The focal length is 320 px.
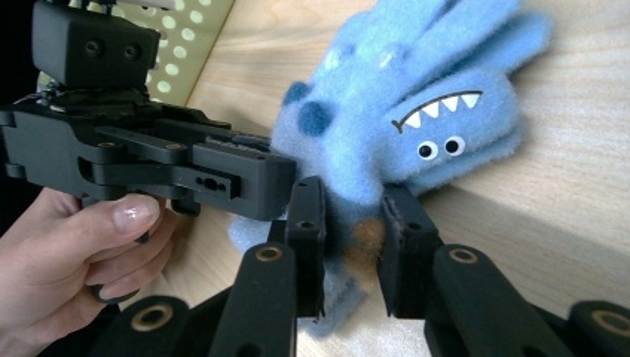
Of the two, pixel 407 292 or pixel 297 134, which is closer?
pixel 407 292

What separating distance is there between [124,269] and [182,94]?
0.15m

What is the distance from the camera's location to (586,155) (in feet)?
0.28

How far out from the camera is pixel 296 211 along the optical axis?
0.08 meters

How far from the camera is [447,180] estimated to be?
95mm

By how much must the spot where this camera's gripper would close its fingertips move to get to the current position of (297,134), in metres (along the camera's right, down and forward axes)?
(-0.015, -0.023, 0.008)

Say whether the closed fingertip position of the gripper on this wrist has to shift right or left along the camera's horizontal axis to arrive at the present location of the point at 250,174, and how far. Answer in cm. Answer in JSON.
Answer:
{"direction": "left", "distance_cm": 3.2}

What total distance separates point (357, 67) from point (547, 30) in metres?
0.05

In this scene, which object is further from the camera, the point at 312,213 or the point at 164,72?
the point at 164,72

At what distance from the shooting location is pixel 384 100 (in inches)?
3.74

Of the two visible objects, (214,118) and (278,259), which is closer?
(278,259)

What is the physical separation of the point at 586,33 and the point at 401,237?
0.274 ft

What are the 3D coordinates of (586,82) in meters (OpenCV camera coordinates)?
(0.076, -0.027, 0.089)

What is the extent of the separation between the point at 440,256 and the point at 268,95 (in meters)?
0.15

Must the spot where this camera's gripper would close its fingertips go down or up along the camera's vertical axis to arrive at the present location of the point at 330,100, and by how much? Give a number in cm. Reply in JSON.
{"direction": "up", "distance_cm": 3.5}

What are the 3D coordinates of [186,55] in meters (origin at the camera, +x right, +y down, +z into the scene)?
(-0.101, -0.097, 0.254)

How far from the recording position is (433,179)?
9.0 centimetres

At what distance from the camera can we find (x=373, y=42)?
9.9 cm

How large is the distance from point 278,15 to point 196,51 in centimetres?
8.4

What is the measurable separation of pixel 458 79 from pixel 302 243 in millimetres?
56

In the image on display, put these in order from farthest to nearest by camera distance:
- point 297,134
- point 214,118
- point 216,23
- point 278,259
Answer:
1. point 216,23
2. point 214,118
3. point 297,134
4. point 278,259

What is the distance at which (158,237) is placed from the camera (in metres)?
0.18

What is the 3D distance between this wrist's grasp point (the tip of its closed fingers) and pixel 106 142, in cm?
9.5

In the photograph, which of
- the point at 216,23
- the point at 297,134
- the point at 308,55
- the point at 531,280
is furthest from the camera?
the point at 216,23

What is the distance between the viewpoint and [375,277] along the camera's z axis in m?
0.09

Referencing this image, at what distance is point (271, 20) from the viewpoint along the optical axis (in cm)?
21.8

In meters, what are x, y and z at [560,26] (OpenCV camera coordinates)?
(0.072, -0.044, 0.093)
